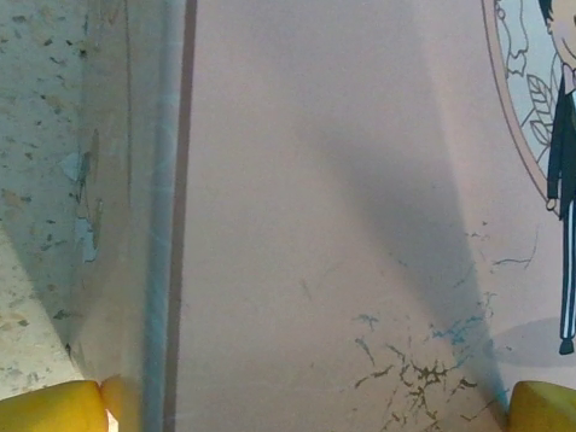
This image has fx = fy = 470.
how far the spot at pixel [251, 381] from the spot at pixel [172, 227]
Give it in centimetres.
2.5 cm
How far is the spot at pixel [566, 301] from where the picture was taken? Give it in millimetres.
105 mm
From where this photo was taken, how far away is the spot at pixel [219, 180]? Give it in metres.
0.068 m
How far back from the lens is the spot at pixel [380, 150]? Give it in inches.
3.2 in
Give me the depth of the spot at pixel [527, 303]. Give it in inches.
3.9 in
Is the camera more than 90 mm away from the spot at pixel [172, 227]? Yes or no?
no
